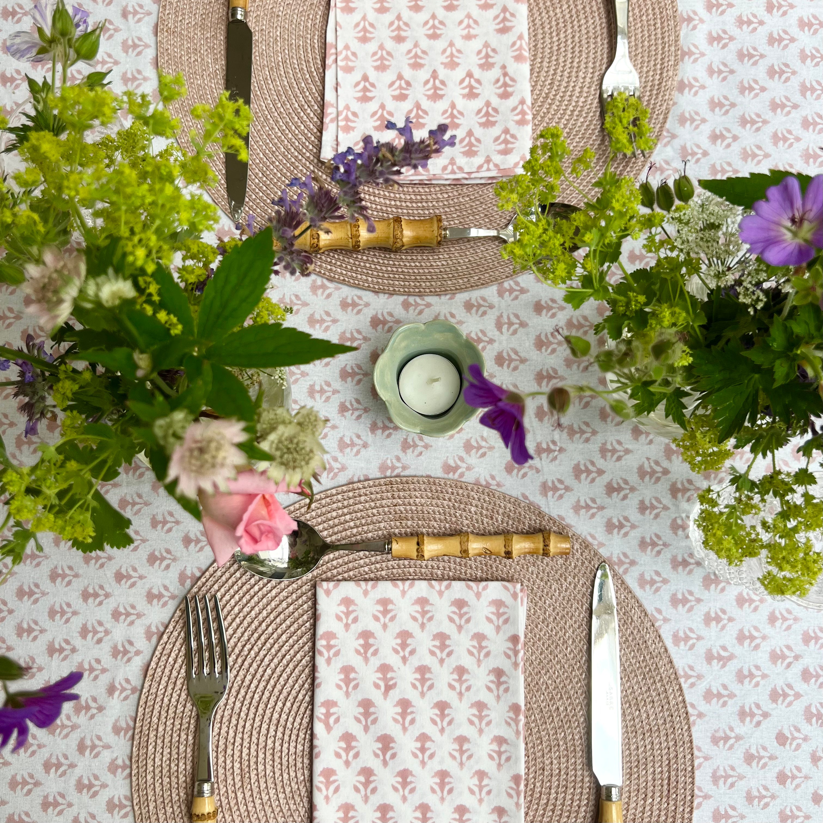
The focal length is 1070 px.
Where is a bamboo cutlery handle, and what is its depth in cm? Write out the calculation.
Location: (480, 546)
Edges: (392, 548), (569, 543)
Size in the image = sqrt((569 - 392)^2 + (548 - 543)^2) = 177 px
Real size: about 11.7 cm
Distance = focal length * real size / size in the image = 1070 * 11.7 / 177 = 70.7 cm
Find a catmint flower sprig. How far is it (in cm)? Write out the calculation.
Location: (349, 193)
Edges: (248, 235), (444, 124)
Size in the image = sqrt((444 - 248)^2 + (235 - 124)^2) = 225 px
Real size: about 11.8 cm
Distance = focal length * real size / size in the image = 1070 * 11.8 / 225 = 56.1 cm
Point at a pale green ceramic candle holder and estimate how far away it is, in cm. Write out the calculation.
Location: (412, 349)
Edges: (421, 434), (430, 320)
Size in the image = sqrt((430 - 421)^2 + (434 - 320)^2) = 114 px
Real size: about 7.4 cm
Distance = focal length * real size / size in the image = 1070 * 7.4 / 114 = 69.5 cm
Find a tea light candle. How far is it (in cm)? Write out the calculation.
Location: (430, 384)
Edges: (401, 371), (457, 397)
Size in the image = sqrt((457 - 401)^2 + (397 - 371)^2) = 62 px
Real size: about 4.0 cm
Distance = focal length * real size / size in the image = 1070 * 4.0 / 62 = 69.0 cm
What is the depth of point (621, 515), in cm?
71.5
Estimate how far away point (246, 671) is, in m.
0.702
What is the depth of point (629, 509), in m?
0.716
